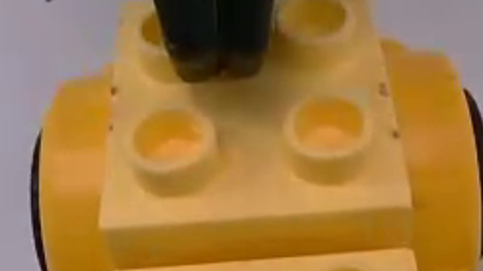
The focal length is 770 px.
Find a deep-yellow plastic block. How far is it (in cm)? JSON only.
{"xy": [281, 160], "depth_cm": 7.8}
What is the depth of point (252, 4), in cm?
7.1
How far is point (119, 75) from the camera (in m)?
0.085
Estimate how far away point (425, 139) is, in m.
0.091
